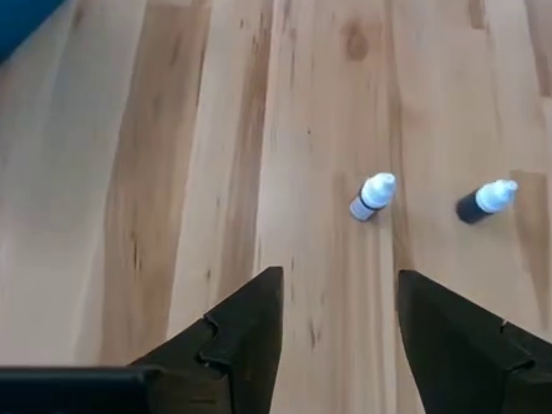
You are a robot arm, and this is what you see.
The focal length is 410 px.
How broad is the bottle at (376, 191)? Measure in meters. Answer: 0.018 m.
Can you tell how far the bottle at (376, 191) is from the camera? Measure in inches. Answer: 9.2 in.
